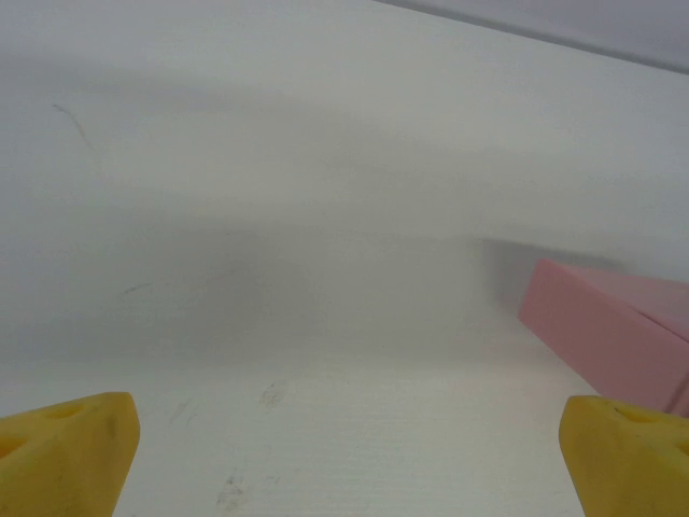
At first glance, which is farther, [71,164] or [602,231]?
[602,231]

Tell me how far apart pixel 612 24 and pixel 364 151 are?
1.260 feet

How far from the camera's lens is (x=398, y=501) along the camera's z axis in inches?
9.04

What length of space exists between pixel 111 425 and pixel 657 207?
1.534 ft

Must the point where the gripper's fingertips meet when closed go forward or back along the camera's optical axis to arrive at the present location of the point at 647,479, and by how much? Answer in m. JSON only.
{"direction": "back", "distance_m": 0.026}

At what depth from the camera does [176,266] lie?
25.5 centimetres

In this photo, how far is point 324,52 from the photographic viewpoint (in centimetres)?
37.3

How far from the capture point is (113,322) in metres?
0.23

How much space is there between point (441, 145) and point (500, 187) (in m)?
0.06

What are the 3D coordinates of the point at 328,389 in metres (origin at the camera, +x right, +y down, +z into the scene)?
(-0.007, 0.076, 0.246)

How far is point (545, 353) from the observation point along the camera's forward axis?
0.29 m

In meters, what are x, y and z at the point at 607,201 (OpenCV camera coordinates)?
(0.241, -0.051, 0.378)

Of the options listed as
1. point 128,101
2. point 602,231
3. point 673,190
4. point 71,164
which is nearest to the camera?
point 71,164

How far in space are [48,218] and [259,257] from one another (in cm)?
12.6

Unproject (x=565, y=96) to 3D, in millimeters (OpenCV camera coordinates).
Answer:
(232, -167, 432)

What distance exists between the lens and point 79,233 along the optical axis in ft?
0.82

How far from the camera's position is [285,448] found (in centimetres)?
22.7

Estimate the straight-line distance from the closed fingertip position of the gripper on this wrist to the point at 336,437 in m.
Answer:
0.16

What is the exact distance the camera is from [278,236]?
0.28 meters

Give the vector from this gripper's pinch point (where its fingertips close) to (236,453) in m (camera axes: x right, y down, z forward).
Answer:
(-0.057, 0.068, 0.127)

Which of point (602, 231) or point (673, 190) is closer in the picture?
point (602, 231)

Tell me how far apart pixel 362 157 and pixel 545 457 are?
240mm

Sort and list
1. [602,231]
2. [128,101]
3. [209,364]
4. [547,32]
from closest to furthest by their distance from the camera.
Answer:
[209,364] < [128,101] < [602,231] < [547,32]

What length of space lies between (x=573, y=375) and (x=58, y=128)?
1.265ft

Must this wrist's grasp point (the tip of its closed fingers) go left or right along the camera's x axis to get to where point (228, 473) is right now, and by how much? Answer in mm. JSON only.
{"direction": "left", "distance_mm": 60}

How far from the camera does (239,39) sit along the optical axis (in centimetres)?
35.4

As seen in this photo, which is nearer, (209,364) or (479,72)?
(209,364)
